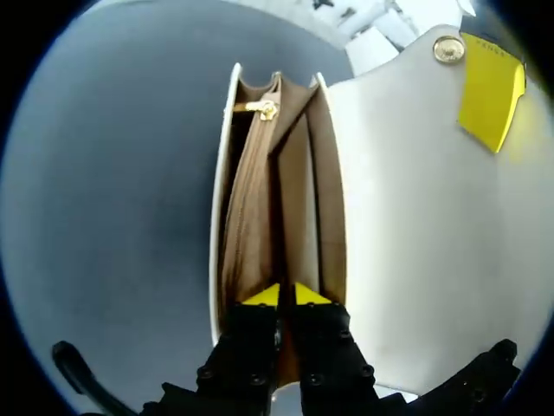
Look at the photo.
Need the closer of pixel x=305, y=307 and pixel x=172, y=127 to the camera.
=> pixel x=305, y=307
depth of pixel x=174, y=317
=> 0.138 m
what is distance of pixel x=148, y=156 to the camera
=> 0.140 m
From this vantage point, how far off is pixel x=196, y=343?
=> 0.144 m
